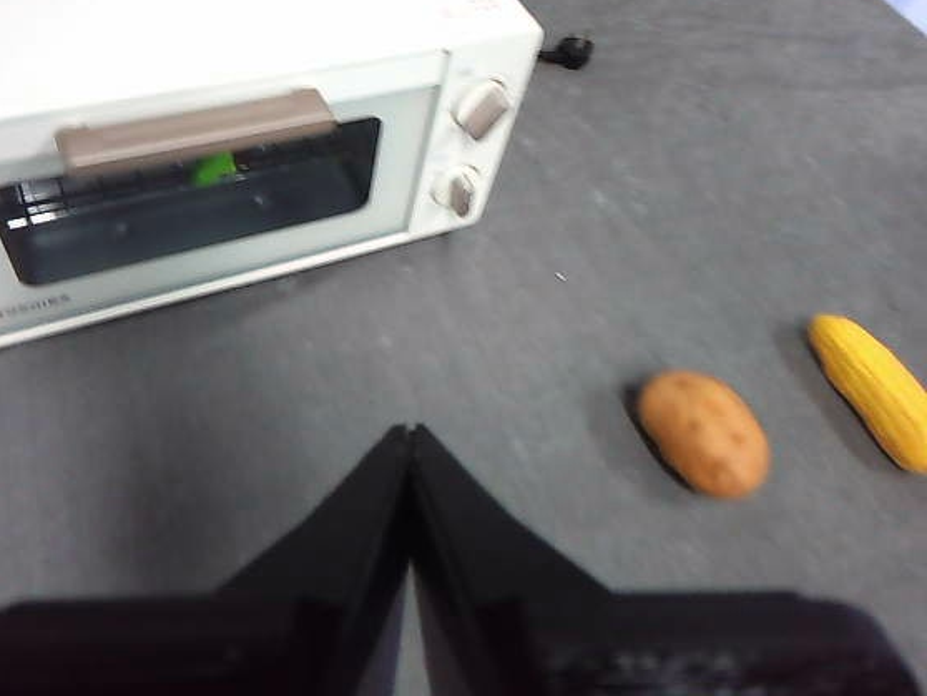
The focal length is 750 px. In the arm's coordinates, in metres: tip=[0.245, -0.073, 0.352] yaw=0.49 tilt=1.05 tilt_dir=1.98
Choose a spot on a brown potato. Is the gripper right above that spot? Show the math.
Brown potato: pixel (700, 422)
Spot straight below the gripper: below the image
Error right in the image ≈ 0.225 m
Error up in the image ≈ 0.190 m
Image right, in the arm's axes = (cos(yaw), sin(yaw)) = (cos(0.49), sin(0.49)) = (0.882, 0.471)
Image up, in the arm's axes = (-sin(yaw), cos(yaw)) = (-0.471, 0.882)
Move = error right · image right + error up · image up = 0.225 · (0.882, 0.471) + 0.190 · (-0.471, 0.882) = (0.109, 0.274) m
New position = tip + move = (0.245, -0.073) + (0.109, 0.274) = (0.354, 0.201) m
Distance to move = √(0.109² + 0.274²) = 0.295 m
Lined up (within 0.02 m)? 0.295 ≥ 0.02, so no
